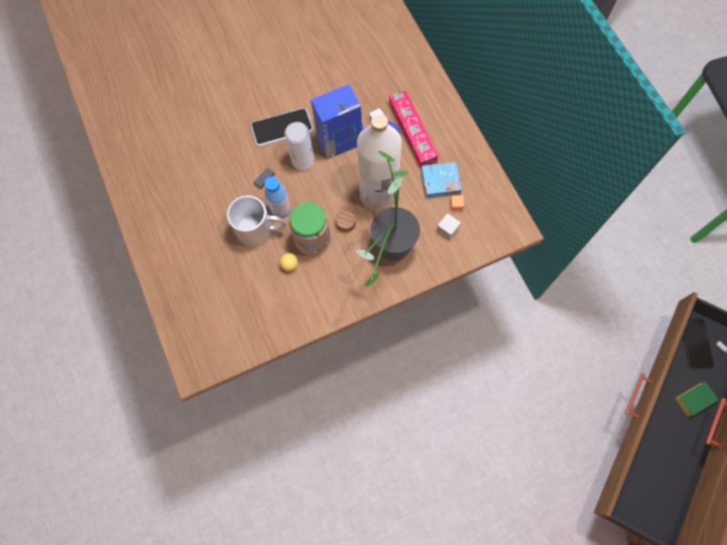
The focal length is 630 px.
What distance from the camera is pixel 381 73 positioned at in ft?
5.17

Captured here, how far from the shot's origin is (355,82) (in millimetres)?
1567

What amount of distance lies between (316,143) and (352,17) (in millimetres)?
381

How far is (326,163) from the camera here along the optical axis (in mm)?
1494

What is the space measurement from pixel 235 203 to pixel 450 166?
499 mm

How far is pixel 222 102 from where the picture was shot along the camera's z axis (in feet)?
5.10

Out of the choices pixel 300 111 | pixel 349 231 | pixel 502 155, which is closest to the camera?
pixel 349 231

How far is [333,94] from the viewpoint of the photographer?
4.475 ft

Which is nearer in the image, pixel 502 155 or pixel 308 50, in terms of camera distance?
pixel 308 50

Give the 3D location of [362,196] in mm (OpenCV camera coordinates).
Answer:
(-3, -173, 1429)

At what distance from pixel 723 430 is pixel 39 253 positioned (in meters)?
2.20

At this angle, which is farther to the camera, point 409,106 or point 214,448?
point 214,448

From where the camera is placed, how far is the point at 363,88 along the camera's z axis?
5.121 ft

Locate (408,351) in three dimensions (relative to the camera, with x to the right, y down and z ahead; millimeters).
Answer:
(148, 262, 2063)

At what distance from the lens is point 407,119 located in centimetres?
148.8

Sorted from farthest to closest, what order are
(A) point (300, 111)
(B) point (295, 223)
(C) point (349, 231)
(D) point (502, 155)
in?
(D) point (502, 155)
(A) point (300, 111)
(C) point (349, 231)
(B) point (295, 223)

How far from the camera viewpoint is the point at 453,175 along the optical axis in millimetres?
1450

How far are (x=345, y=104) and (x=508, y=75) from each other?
51.8 centimetres

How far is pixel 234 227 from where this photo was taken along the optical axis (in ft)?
4.39

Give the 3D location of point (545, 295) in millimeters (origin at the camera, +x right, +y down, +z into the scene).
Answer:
(617, 78, 2117)

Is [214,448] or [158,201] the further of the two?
[214,448]

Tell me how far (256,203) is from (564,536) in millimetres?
1354

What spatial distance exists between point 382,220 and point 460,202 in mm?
206
